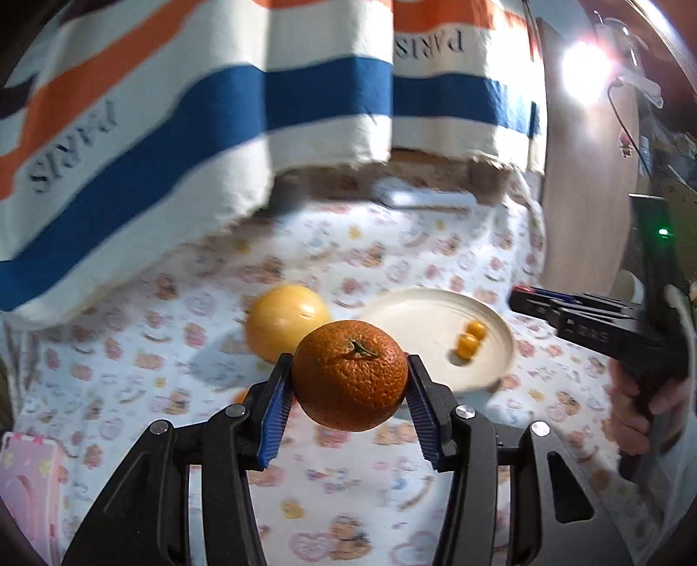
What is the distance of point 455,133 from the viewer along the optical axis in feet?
0.884

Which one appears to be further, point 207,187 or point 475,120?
point 475,120

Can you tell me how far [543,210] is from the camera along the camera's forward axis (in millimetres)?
406

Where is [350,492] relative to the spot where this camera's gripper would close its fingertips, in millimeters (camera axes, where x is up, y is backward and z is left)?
(-120, -32, -3)

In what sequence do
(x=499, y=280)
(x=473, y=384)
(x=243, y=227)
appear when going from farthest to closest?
(x=499, y=280), (x=243, y=227), (x=473, y=384)

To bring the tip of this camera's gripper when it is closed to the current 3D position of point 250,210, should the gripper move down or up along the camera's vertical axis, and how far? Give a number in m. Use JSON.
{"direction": "up", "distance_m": 0.092}

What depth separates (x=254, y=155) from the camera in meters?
0.166

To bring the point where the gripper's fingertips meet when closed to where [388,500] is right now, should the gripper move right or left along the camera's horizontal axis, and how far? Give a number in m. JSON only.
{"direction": "right", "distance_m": 0.032}

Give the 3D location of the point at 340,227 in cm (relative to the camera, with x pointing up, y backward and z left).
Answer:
(7.4, -30.8, 0.8)

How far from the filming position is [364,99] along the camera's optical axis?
19.8 centimetres

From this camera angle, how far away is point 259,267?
0.972 ft

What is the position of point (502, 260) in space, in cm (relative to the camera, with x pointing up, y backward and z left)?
(5.3, -41.4, -27.3)

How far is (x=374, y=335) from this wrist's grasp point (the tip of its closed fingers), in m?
0.030

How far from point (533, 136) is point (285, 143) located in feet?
1.157

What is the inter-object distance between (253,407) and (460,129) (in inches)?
13.55

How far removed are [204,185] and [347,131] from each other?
0.444ft

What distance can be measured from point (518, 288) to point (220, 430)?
0.230 m

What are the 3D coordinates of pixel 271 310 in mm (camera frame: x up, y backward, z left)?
(-18, -244, 71)

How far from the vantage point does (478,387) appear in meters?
0.237

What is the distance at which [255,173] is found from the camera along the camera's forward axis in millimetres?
173

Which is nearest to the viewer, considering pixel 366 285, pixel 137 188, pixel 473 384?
pixel 137 188

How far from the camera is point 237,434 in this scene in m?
0.066

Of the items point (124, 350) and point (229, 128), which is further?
point (124, 350)

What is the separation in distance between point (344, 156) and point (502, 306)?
372mm

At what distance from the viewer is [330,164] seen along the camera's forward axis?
0.764ft

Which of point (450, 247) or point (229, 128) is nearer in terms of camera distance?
point (229, 128)

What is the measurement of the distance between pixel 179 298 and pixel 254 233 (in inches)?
4.81
